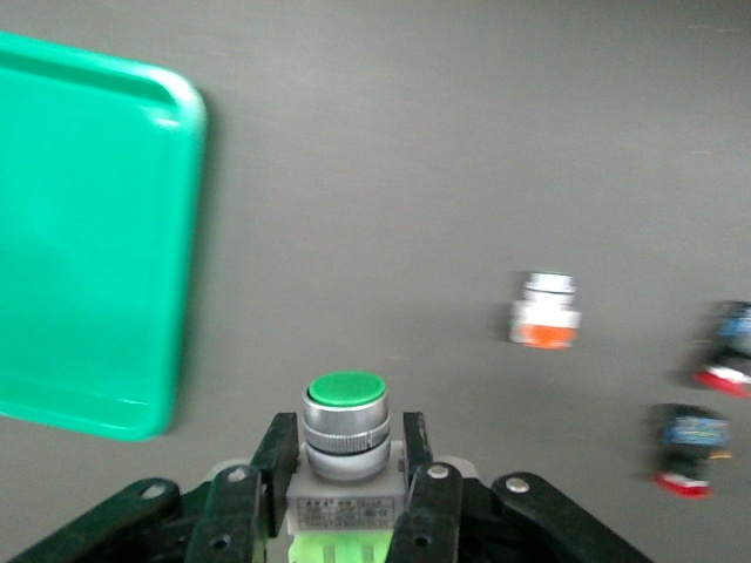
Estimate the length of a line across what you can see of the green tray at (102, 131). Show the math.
Physical span: about 32.8 cm
Edge pixels: (102, 55), (102, 434)
Span in pixels = 434 - 55 = 379 px
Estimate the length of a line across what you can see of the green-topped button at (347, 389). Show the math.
Physical span: about 2.5 cm
Edge pixels: (309, 389), (385, 389)
Span in pixels = 385 - 309 = 76 px
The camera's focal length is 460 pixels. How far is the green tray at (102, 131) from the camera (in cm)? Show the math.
Distance from the camera = focal length * physical span / span in pixels = 460 * 32.8 / 379 = 39.8 cm
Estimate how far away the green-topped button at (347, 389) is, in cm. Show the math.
Distance from the camera = focal length * physical span / span in pixels = 460 * 2.5 / 76 = 15.1 cm
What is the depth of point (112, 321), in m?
0.425
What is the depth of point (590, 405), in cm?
42.1
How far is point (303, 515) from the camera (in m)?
0.140
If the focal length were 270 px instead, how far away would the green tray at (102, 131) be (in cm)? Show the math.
Distance from the camera = focal length * physical span / span in pixels = 270 * 32.8 / 379 = 23.4 cm
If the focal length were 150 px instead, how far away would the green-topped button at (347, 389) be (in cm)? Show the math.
Distance from the camera = focal length * physical span / span in pixels = 150 * 2.5 / 76 = 4.9 cm
